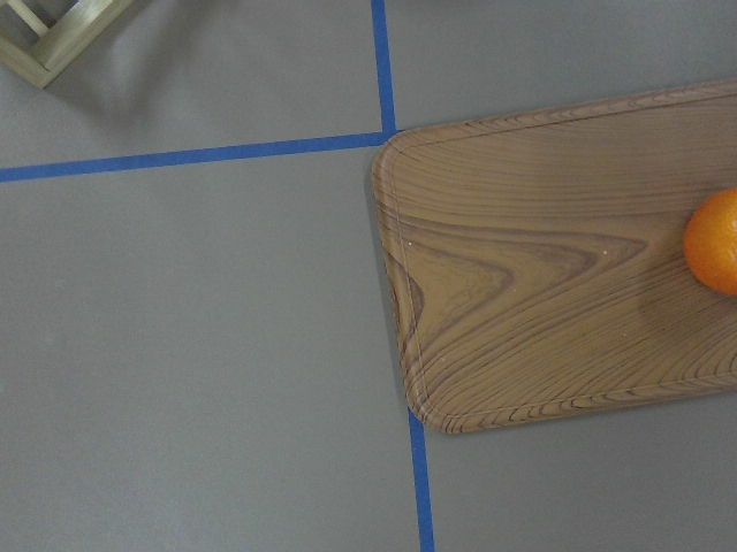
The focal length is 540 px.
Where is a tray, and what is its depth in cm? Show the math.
Location: (548, 299)
Opposite edges: (550, 109), (597, 409)
Span in pixels = sqrt((597 - 550)^2 + (409 - 109)^2) = 304 px
Actual span: about 21.4 cm
Distance from the camera = focal length * actual span / span in pixels = 540 * 21.4 / 304 = 38.0 cm
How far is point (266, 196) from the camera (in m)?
0.395
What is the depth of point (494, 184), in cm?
38.0
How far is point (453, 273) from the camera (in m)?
0.378
